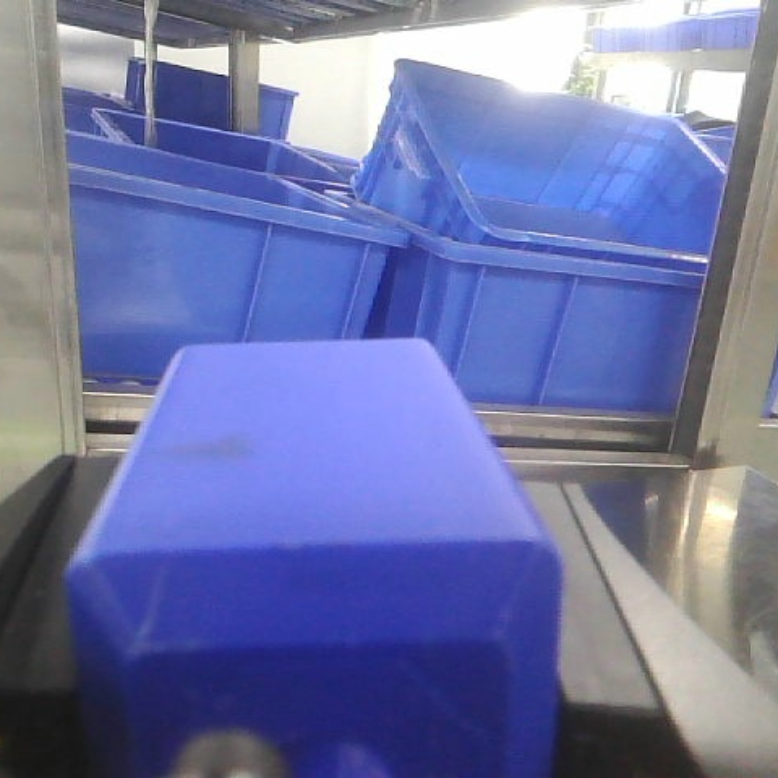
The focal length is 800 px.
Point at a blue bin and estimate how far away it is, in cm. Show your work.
Pixel: (318, 568)
Opposite edges: (73, 559), (558, 559)
Size in pixels = 558 - 73 = 485 px
Actual size ≈ 4.1 cm
Distance from the camera = focal length · actual size / size in pixels = 800 · 4.1 / 485 = 6.8 cm
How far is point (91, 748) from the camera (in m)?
0.074
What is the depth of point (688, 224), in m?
1.023
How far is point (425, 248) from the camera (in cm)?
72.5
